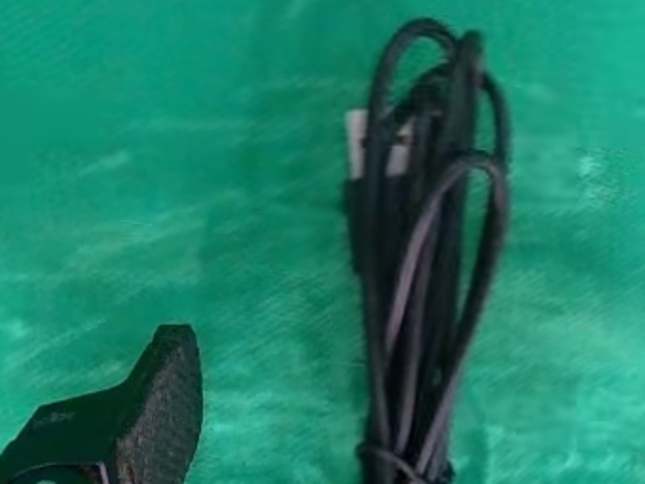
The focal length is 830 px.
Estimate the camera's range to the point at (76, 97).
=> The point at (76, 97) is at a depth of 15.5 centimetres.
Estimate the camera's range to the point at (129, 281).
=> The point at (129, 281) is at a depth of 16.0 centimetres.
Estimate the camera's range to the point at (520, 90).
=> The point at (520, 90) is at a depth of 16.2 centimetres.
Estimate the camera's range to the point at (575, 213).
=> The point at (575, 213) is at a depth of 16.7 centimetres.
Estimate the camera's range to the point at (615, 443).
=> The point at (615, 443) is at a depth of 17.4 centimetres.
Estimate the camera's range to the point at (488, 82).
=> The point at (488, 82) is at a depth of 15.9 centimetres.
